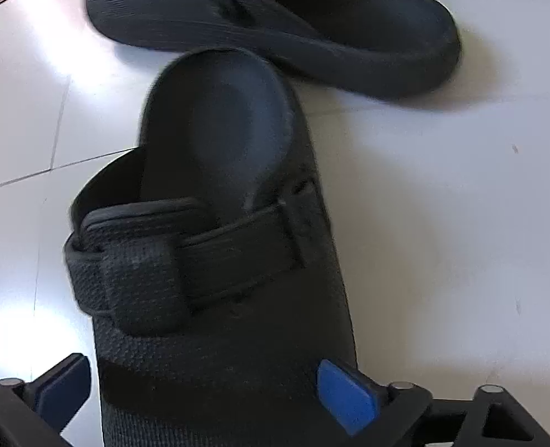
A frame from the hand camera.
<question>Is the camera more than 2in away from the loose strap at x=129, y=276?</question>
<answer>Yep.</answer>
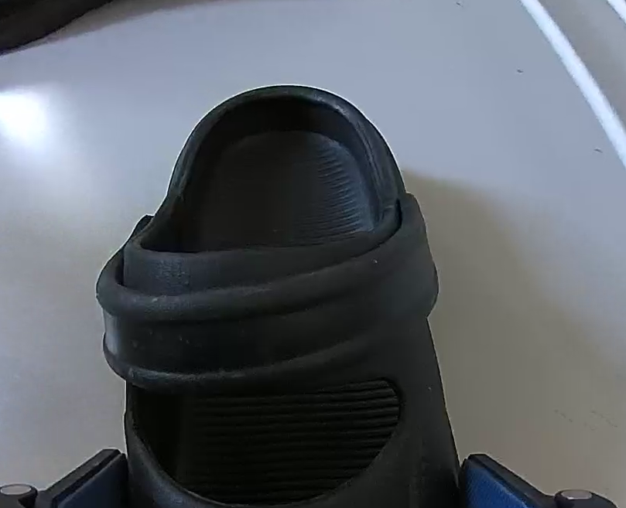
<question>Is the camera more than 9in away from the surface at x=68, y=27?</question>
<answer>Yep.</answer>
